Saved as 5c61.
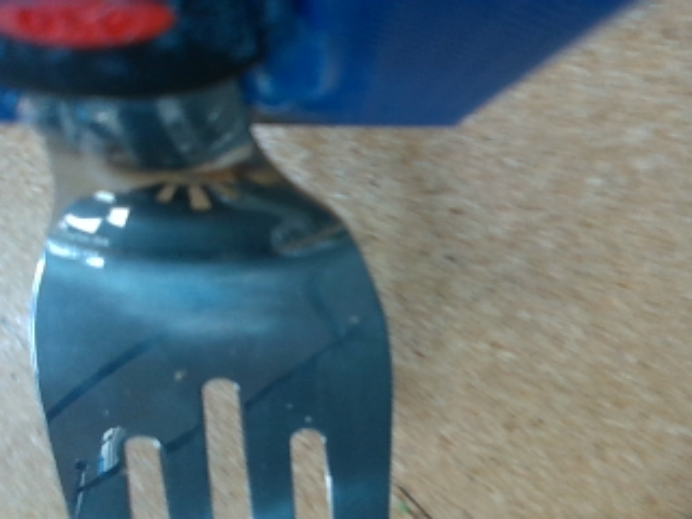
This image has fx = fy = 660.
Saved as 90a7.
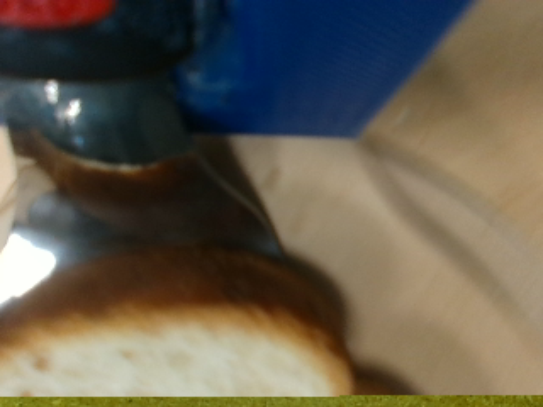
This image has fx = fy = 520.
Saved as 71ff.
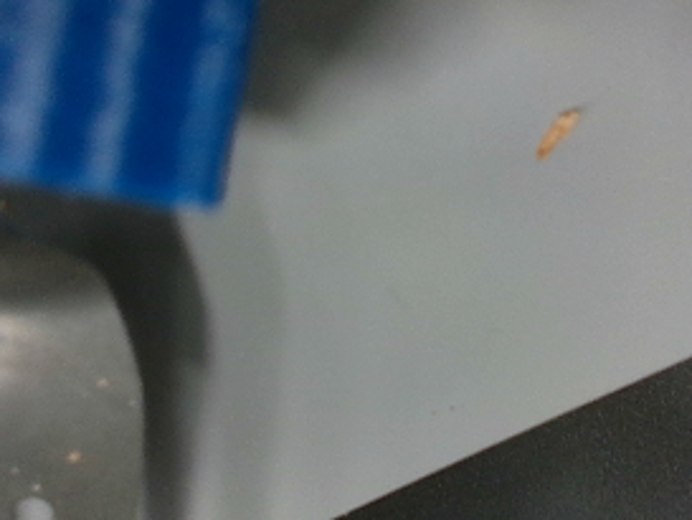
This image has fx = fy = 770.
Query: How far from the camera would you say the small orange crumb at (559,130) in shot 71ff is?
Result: 86 millimetres
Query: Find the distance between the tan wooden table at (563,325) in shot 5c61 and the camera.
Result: 176 millimetres
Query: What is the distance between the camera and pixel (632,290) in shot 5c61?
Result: 172 millimetres
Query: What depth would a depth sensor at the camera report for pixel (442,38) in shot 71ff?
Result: 79 millimetres
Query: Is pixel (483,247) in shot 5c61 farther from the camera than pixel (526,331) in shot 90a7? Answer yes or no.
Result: yes
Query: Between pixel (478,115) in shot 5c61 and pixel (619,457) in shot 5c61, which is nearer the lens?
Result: pixel (478,115) in shot 5c61
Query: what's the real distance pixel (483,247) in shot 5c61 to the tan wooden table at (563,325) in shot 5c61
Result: 31 millimetres
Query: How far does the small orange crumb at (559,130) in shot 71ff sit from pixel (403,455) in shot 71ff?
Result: 52 millimetres
